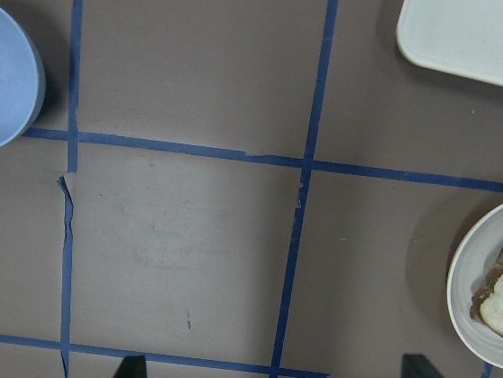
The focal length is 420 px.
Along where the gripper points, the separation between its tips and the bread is 264 mm.
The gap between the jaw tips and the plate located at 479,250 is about 370 mm.
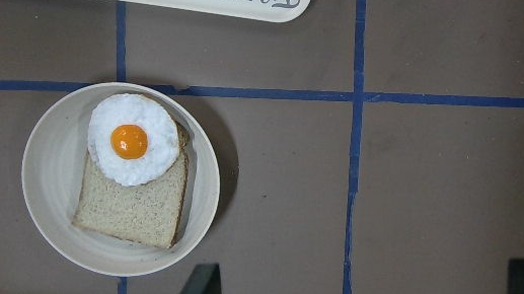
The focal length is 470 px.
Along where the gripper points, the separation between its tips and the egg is 302 mm.
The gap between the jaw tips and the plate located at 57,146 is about 434 mm.
